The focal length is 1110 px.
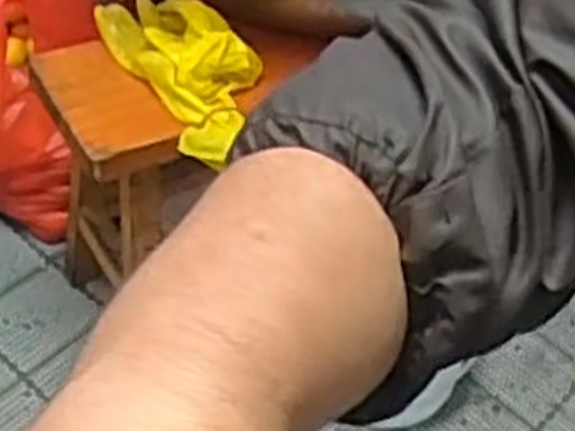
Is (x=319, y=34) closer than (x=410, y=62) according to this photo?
No

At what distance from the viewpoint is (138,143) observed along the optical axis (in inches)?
48.92

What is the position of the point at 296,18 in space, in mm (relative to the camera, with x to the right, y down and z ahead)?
(11, -238, 1330)

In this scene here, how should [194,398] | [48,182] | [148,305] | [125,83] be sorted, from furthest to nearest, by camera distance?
[48,182], [125,83], [148,305], [194,398]

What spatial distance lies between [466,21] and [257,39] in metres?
1.104

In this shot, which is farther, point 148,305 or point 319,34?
point 319,34

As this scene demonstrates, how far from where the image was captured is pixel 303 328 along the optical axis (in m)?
0.233

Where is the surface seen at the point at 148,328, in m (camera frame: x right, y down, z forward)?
(-0.028, 0.022, 0.225)

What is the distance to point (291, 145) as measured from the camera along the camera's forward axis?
28.1 cm

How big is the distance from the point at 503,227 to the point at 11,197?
151.6 centimetres

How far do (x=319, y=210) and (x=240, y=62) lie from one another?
102.5 centimetres

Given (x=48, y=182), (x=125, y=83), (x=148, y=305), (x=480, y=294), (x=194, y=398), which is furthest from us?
(x=48, y=182)

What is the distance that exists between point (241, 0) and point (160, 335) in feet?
3.854

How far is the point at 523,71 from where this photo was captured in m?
0.300

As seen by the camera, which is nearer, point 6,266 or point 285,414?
point 285,414

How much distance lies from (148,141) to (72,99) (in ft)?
0.412

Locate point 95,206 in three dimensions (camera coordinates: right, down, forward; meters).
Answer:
(-0.256, -0.013, 1.505)

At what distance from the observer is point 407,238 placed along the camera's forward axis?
0.271 meters

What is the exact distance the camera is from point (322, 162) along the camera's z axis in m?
0.273

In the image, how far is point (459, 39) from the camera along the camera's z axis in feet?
1.004

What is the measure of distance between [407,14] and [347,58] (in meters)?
0.029

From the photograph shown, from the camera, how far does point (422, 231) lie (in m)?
0.269

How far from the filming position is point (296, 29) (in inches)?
52.86
